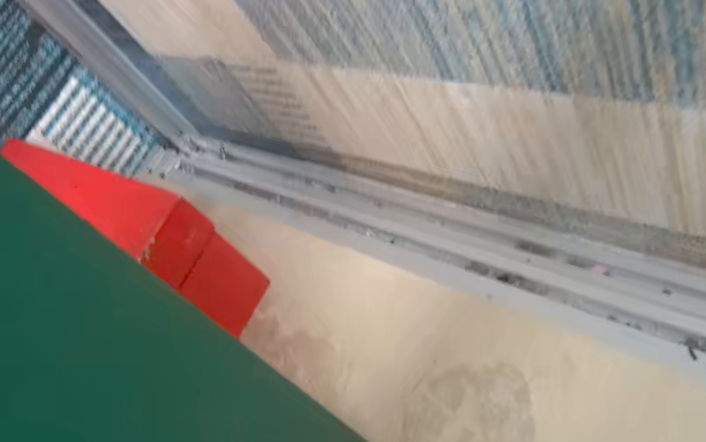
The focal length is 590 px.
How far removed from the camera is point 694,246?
14.64 inches

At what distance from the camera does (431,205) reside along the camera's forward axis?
52.0cm

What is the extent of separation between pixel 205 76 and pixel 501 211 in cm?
31.0

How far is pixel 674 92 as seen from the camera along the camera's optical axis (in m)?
0.279

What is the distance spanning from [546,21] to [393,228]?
22.8 cm

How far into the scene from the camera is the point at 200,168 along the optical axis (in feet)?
2.199

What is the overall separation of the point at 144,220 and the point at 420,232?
209 millimetres

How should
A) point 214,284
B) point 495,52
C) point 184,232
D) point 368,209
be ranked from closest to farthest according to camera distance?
point 495,52
point 184,232
point 214,284
point 368,209

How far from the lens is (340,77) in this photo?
1.444ft

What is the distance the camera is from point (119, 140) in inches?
28.14

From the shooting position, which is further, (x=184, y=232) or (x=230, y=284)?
(x=230, y=284)

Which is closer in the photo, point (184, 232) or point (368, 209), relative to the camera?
point (184, 232)

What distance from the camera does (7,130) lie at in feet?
2.059

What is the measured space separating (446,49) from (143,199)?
24.0cm

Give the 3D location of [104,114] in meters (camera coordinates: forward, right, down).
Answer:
(0.695, -0.294, -0.115)

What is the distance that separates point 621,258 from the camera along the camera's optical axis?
0.415 metres

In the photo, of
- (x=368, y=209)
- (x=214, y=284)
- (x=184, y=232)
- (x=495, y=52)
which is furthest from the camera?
(x=368, y=209)

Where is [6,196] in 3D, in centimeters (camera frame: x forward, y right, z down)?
(15.5, -9.3, -0.6)

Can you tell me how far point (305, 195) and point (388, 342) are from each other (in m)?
0.201

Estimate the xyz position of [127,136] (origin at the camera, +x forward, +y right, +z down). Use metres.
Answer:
(0.720, -0.277, -0.093)

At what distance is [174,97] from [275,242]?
0.879 ft

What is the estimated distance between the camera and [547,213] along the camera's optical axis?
43.7 centimetres

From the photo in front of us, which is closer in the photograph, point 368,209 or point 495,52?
point 495,52
